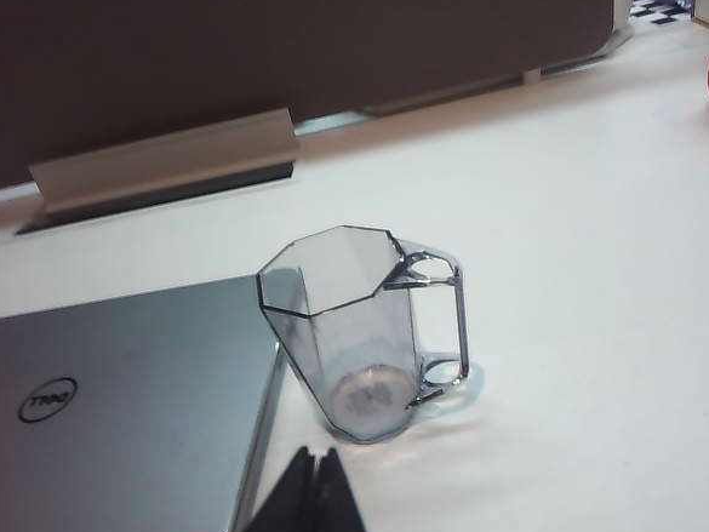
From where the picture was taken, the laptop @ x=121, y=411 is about 362 mm away.
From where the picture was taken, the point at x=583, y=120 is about 596 mm away.
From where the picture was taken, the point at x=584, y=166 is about 513 mm away.
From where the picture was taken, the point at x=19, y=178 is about 792 mm away.
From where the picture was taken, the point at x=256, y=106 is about 729 mm away.
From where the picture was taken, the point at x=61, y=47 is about 680 mm away.
